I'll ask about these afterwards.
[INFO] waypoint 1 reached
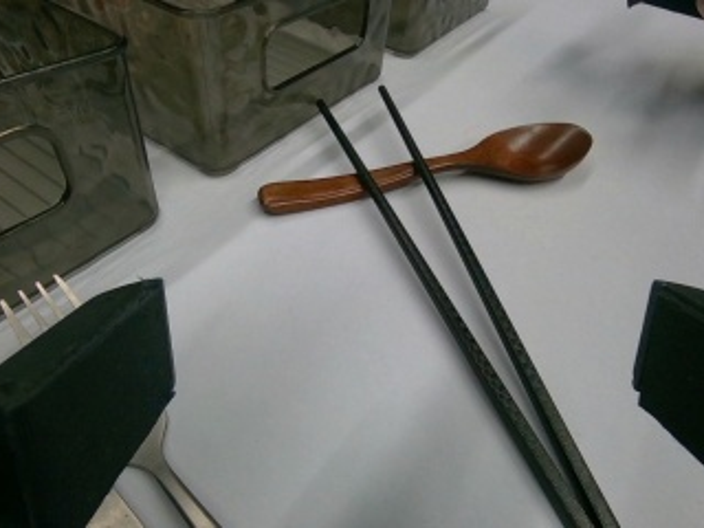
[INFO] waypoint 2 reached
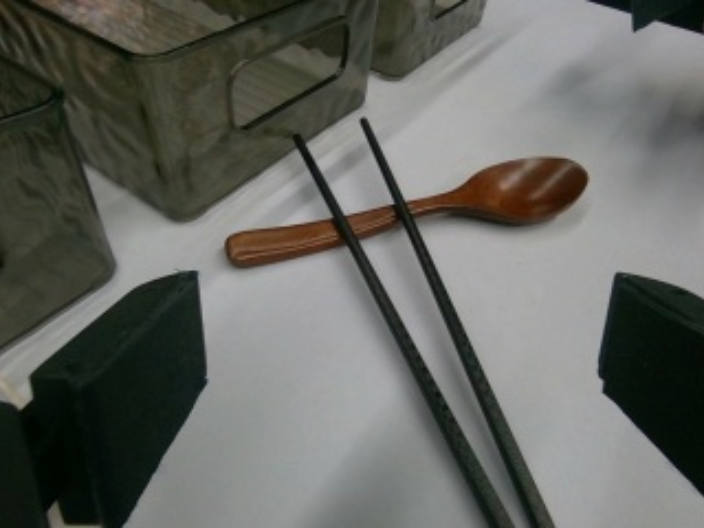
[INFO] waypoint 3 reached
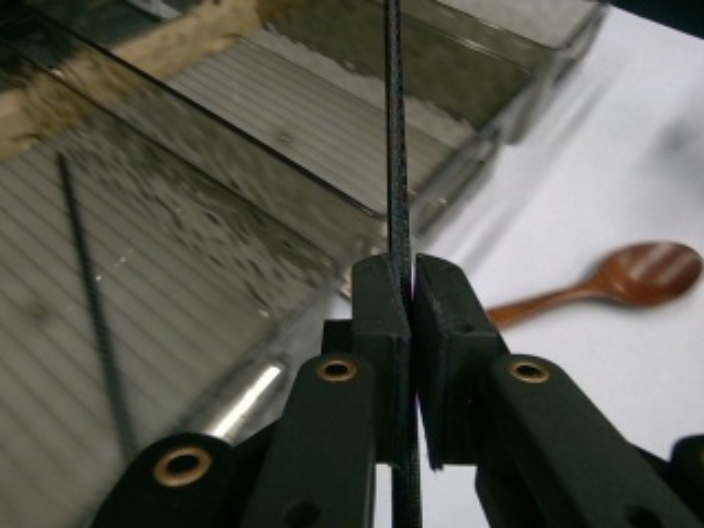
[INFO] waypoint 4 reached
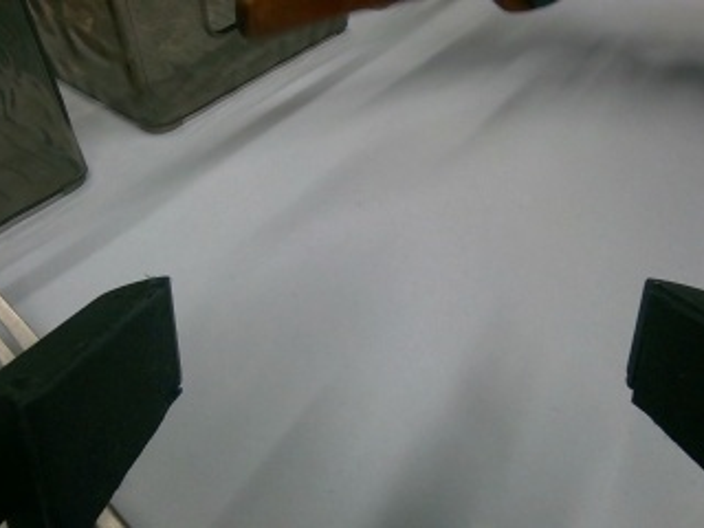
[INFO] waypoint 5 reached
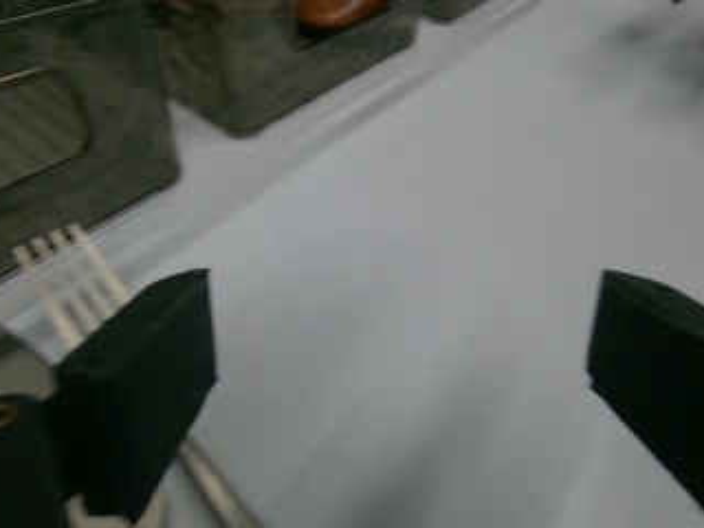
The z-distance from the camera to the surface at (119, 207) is 19 centimetres.
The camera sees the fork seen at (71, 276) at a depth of 17 centimetres.
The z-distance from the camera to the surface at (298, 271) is 18 centimetres.
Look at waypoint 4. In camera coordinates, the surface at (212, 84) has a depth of 22 centimetres.
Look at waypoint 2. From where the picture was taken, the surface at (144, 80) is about 16 centimetres away.
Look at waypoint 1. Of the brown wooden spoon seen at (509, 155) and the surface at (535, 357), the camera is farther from the brown wooden spoon seen at (509, 155).
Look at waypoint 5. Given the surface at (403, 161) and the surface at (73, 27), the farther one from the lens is the surface at (403, 161).
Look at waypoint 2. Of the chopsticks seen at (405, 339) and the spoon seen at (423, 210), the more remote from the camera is the spoon.
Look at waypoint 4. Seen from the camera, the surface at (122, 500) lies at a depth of 12 centimetres.
